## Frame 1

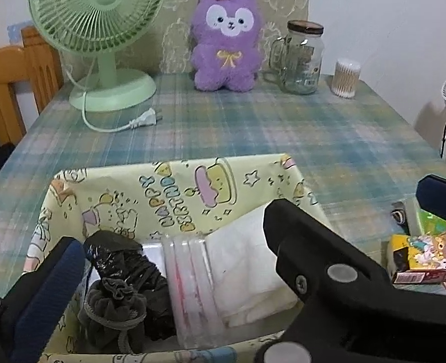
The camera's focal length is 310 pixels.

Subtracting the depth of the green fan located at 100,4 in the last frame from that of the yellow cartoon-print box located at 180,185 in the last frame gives -4.1 inches.
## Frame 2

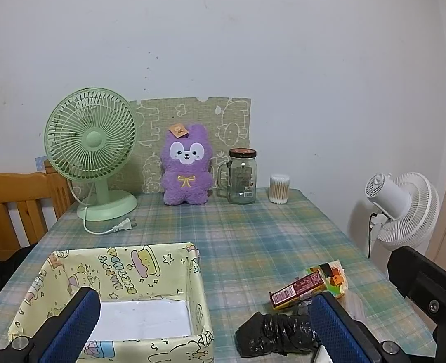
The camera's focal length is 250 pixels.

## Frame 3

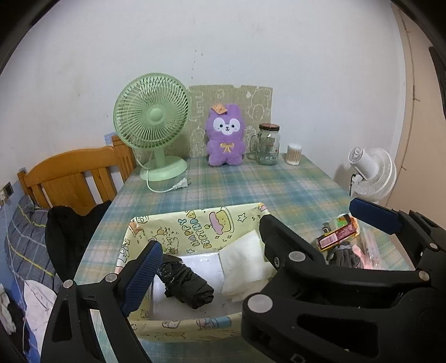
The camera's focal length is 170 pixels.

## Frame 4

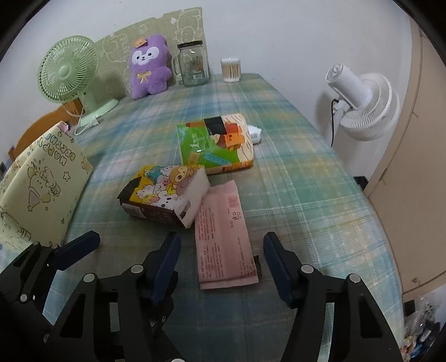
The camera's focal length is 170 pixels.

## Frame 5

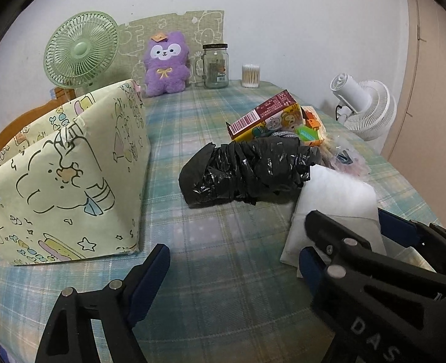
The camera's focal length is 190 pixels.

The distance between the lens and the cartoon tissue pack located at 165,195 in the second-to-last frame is 4.9 inches.
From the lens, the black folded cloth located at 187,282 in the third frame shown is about 7.9 inches away.
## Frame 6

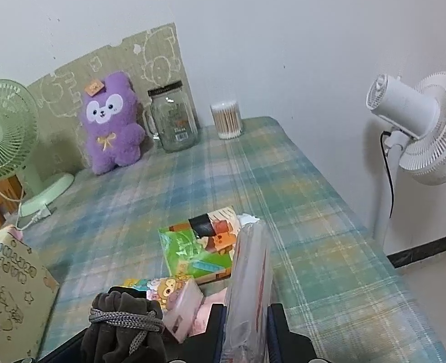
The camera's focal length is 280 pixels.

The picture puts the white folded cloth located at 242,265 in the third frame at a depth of 7.8 inches.
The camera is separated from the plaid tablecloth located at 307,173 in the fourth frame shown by 6.5 inches.
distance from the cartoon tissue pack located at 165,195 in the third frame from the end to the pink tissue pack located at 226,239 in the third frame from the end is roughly 2.2 inches
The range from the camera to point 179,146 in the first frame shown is 17.0 inches.
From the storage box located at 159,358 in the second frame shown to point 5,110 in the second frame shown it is 34.2 inches.
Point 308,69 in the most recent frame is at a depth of 25.0 inches.
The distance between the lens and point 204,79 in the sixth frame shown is 25.1 inches.
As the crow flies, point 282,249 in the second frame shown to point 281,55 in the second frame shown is 22.1 inches.
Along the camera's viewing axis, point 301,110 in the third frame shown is 23.9 inches out.
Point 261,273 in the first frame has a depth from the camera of 8.0 inches.
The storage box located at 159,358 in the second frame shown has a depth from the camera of 6.5 inches.
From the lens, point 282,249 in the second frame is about 18.6 inches away.
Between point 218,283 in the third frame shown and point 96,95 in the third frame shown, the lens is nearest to point 218,283 in the third frame shown.
